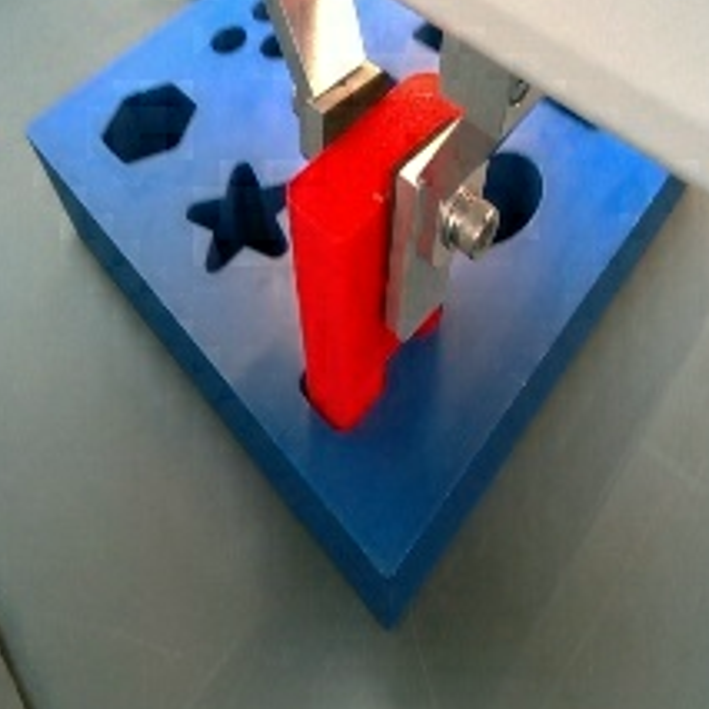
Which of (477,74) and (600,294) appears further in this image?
(600,294)

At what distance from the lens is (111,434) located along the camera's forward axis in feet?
0.74

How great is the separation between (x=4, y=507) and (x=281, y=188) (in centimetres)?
15.3

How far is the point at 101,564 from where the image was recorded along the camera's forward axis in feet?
0.66

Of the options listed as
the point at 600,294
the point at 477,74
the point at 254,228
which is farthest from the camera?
the point at 254,228

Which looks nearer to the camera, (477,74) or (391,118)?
(477,74)

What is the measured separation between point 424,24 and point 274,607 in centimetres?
21.5

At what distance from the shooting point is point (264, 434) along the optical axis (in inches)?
6.73

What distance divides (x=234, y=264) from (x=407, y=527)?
9.9cm

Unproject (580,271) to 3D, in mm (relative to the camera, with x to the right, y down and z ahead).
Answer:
(81, -22, 188)

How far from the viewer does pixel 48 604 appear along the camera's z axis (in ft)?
0.64

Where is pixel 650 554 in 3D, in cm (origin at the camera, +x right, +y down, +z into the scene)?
(11.0, 5.6, 19.3)

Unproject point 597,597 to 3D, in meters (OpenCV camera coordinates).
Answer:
(0.088, 0.066, 0.187)

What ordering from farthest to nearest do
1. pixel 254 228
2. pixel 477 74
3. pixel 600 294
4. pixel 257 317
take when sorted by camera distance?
pixel 254 228
pixel 600 294
pixel 257 317
pixel 477 74

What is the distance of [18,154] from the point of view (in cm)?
31.0

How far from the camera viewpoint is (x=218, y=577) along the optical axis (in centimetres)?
19.6

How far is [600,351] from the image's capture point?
23.2 centimetres

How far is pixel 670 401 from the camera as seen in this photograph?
0.722ft

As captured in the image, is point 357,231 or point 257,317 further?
point 257,317

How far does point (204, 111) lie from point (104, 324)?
0.298 feet

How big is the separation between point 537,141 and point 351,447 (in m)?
0.13

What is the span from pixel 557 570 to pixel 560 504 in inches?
0.80

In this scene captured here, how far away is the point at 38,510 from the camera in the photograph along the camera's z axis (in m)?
0.21
